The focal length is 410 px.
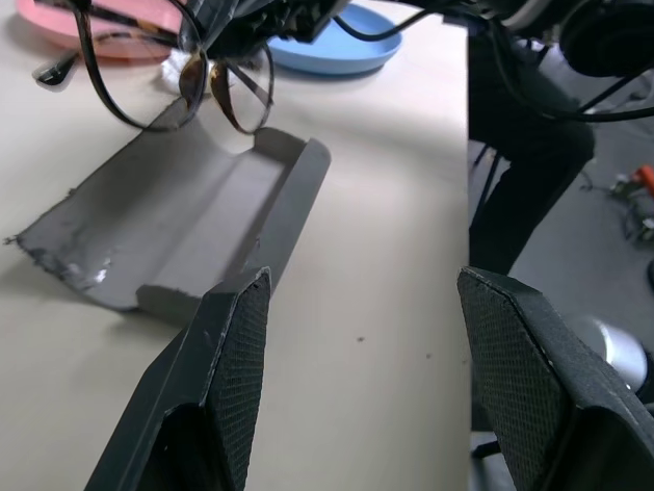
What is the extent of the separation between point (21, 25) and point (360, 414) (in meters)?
0.507

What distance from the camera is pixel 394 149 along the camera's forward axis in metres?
0.353

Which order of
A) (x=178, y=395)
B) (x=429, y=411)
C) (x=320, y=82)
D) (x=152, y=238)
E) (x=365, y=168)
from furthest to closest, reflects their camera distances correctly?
(x=320, y=82) → (x=365, y=168) → (x=152, y=238) → (x=429, y=411) → (x=178, y=395)

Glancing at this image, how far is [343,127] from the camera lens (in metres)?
0.365

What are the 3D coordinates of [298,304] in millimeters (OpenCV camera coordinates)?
(-16, 32, 227)

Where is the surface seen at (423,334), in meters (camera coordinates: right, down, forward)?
(0.052, 0.048, 0.223)

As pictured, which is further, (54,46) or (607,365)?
(54,46)

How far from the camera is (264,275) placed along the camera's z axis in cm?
9.7

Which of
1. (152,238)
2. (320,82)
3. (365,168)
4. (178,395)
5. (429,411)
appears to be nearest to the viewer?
(178,395)

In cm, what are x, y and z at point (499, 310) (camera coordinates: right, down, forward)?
(3.3, 1.3, 8.0)

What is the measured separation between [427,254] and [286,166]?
0.390ft

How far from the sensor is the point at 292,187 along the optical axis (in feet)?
0.820

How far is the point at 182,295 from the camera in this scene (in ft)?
0.617

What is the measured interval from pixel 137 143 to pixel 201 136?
2.31 inches

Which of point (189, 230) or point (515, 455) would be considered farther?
point (189, 230)

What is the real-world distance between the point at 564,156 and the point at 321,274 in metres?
0.859

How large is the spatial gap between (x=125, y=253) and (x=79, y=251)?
0.026 m

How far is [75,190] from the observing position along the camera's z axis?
0.212m

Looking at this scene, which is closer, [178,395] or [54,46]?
[178,395]

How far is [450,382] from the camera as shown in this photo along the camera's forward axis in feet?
0.674

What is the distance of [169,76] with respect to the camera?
38.1 cm

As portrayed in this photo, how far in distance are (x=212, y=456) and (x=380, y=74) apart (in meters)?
0.456

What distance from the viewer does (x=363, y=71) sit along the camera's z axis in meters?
0.439
